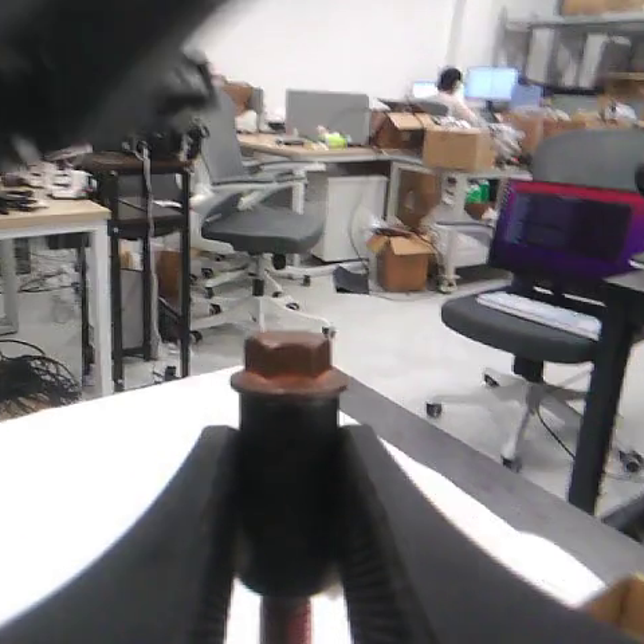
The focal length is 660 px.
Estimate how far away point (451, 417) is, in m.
2.251
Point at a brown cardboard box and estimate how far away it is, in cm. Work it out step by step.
Location: (451, 148)
Edge pixels: (425, 146), (494, 151)
Size in the image = √((494 - 425)² + (151 - 146)²) = 69 px
Real size ≈ 35.5 cm
Distance = focal length · real size / size in the image = 660 · 35.5 / 69 = 339.6 cm
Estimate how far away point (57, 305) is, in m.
3.223
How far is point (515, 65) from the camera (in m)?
5.653
